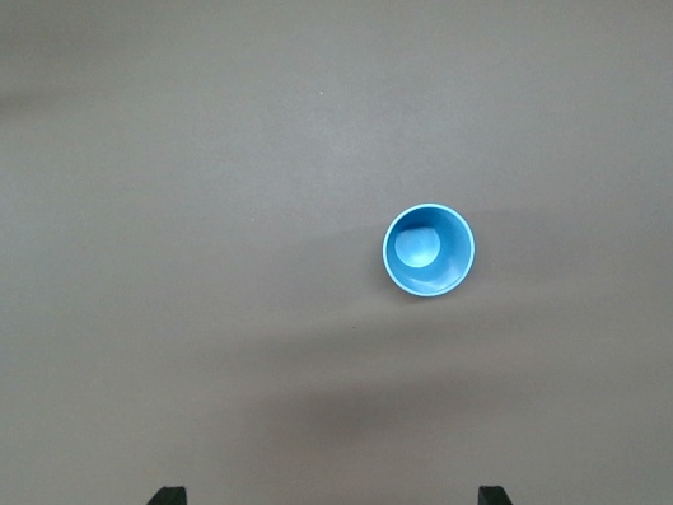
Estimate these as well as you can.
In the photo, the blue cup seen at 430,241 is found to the right of the gripper.
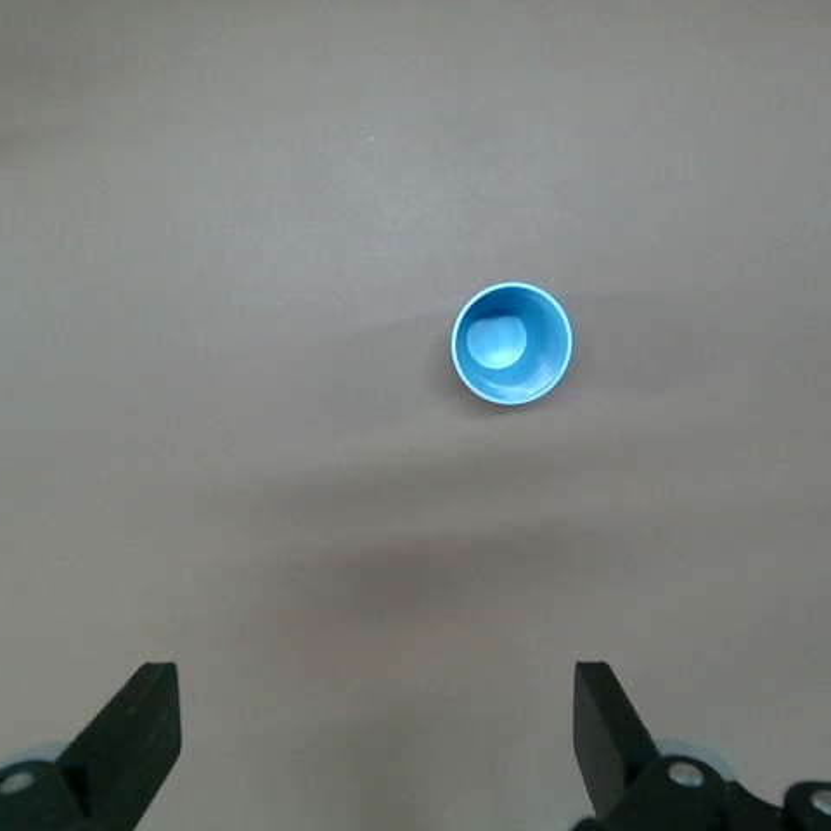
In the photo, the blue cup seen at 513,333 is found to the right of the gripper.
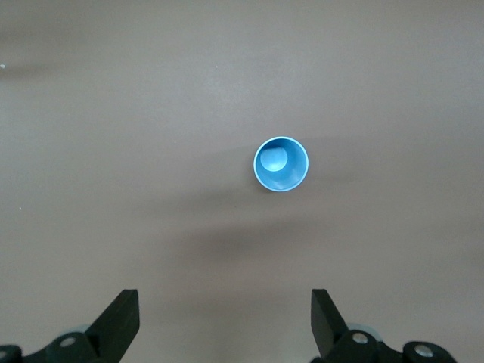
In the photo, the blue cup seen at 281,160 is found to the right of the gripper.
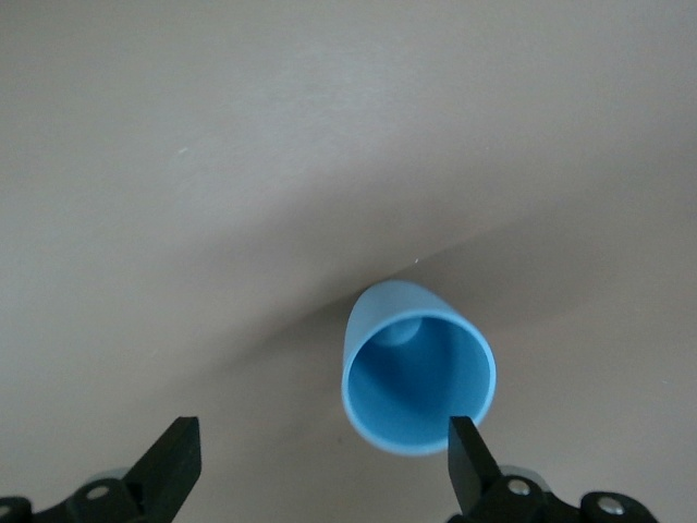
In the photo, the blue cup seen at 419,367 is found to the right of the gripper.
